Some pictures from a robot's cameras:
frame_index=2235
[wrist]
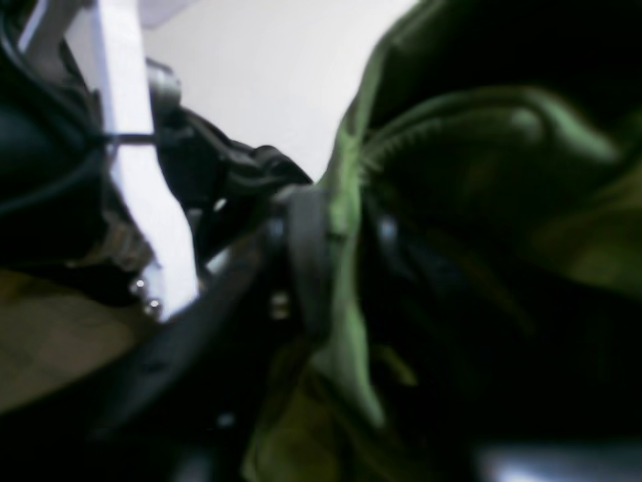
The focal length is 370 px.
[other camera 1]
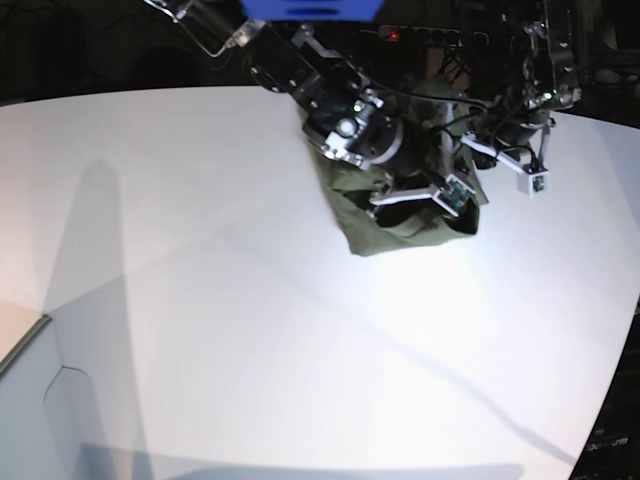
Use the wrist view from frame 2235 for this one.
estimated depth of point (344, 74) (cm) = 21.6
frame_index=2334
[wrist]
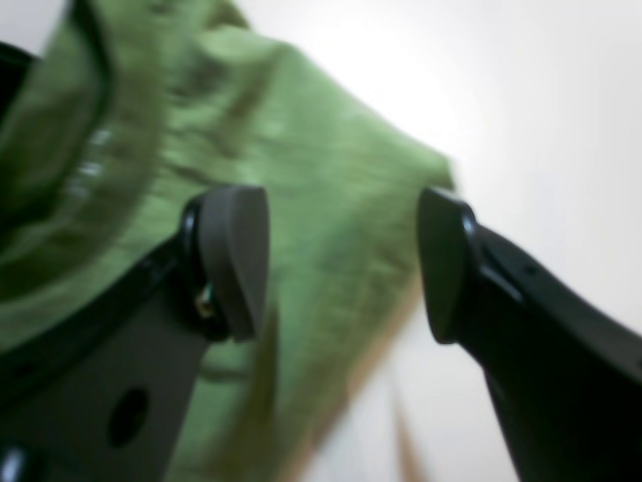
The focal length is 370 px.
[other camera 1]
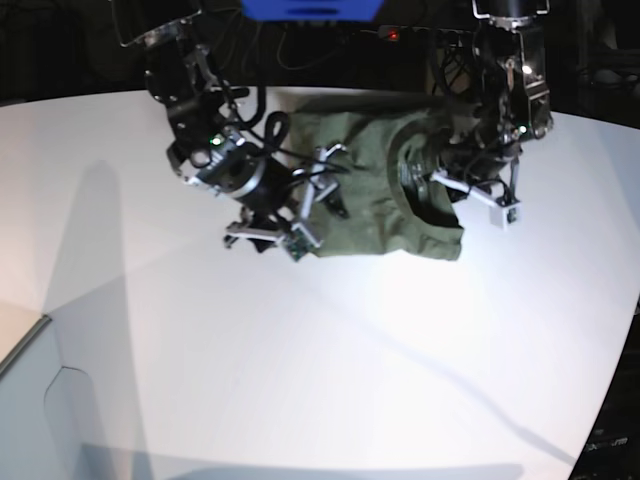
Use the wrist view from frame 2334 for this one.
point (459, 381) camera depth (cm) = 17.7
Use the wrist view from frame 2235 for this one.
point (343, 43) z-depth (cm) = 22.2
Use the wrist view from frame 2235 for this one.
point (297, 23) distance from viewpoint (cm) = 22.9
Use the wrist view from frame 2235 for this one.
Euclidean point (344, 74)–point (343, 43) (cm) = 2.2
